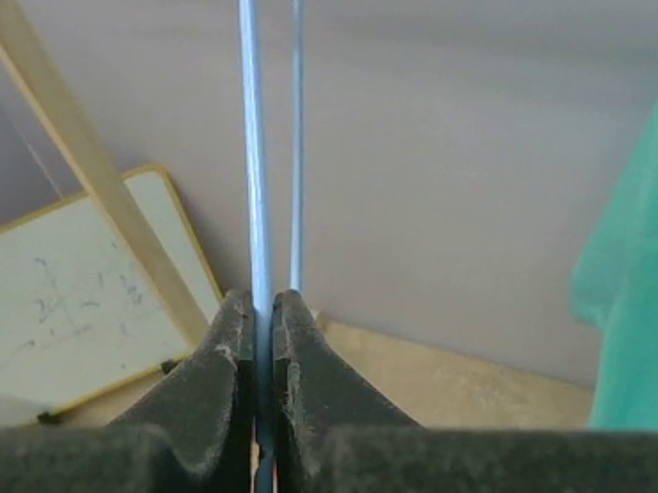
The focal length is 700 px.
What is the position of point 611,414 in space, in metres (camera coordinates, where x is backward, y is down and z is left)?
(-0.457, 0.106, -0.178)

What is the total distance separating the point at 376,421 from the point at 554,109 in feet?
1.432

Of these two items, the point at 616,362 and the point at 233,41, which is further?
the point at 233,41

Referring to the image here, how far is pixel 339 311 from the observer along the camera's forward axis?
2.566 ft

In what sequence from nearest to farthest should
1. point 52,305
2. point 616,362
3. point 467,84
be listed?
point 616,362
point 467,84
point 52,305

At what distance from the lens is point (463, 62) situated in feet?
1.577

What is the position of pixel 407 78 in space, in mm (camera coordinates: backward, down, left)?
(-511, -122, -56)

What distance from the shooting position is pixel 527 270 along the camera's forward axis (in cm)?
60.2

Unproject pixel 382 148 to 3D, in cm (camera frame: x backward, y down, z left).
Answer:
(-57.2, -8.0, -4.2)

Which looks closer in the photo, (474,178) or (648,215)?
(648,215)

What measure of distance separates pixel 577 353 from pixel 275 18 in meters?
0.399

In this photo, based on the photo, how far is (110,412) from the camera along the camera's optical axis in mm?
770

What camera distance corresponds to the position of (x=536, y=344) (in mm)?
669

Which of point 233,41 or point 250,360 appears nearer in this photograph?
point 250,360

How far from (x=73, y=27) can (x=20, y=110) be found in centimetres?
17.6

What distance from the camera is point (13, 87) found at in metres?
0.729

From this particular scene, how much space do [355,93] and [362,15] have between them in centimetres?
7.0

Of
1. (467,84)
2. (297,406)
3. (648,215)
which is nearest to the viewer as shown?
(297,406)

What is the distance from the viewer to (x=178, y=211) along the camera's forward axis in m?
0.745

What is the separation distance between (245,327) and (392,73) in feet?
1.387

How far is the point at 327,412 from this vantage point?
3.29 inches

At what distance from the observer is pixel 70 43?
0.647m

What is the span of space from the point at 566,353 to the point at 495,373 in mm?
76
